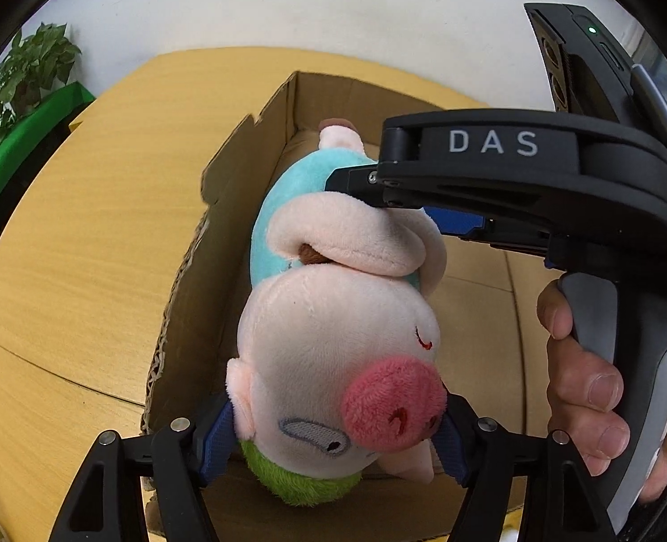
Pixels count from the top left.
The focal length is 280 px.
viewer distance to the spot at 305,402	3.0 inches.
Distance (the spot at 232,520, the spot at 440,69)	35.7 inches.
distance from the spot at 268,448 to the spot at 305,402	1.1 inches.
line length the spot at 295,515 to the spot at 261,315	5.5 inches.
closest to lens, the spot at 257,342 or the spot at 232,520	The spot at 257,342.
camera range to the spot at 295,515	4.7 inches.
